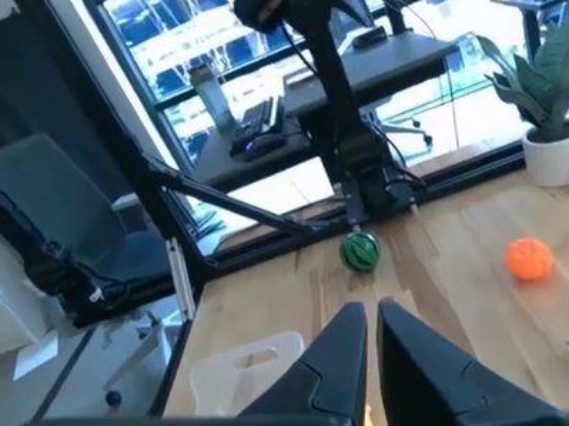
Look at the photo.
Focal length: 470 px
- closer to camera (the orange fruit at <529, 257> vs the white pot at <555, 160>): orange fruit
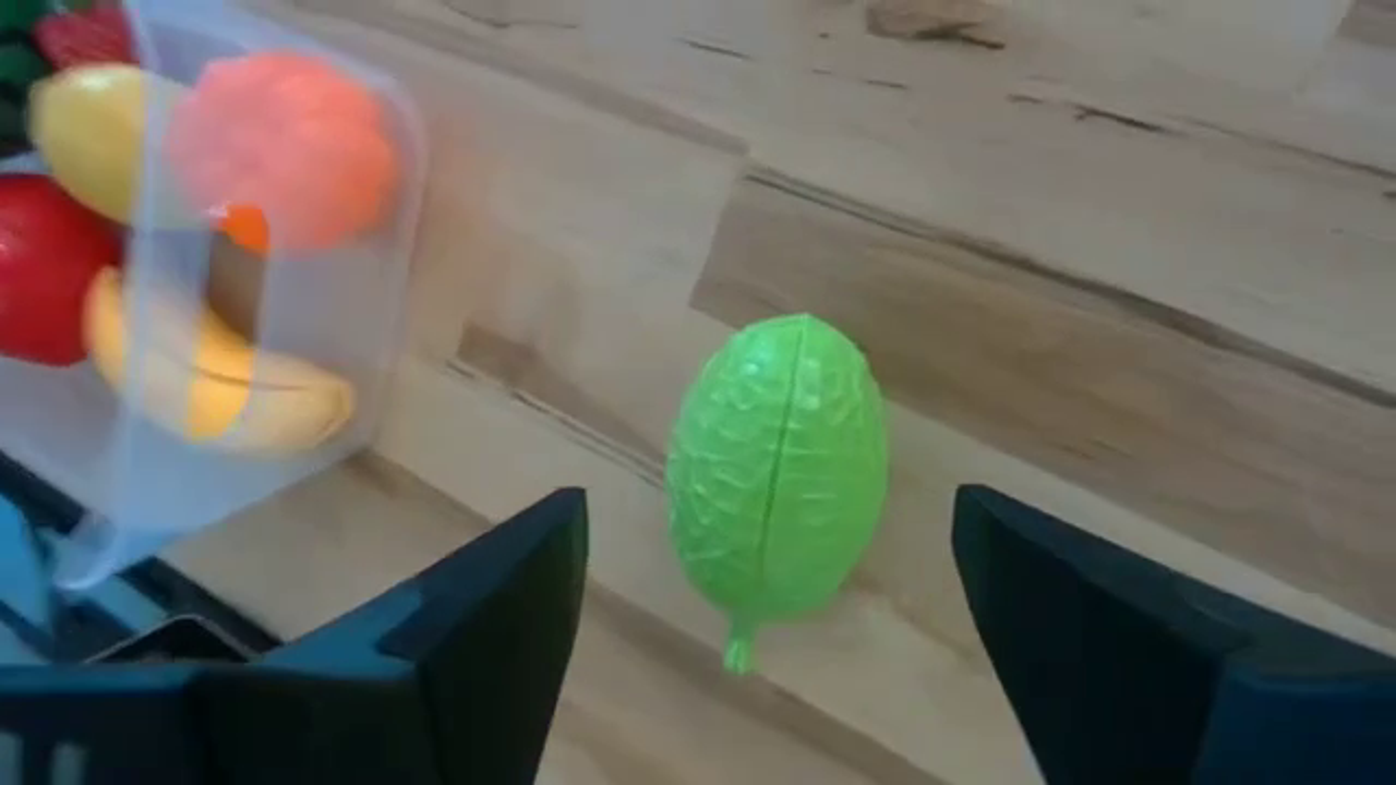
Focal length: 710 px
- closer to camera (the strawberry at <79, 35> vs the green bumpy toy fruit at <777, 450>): green bumpy toy fruit
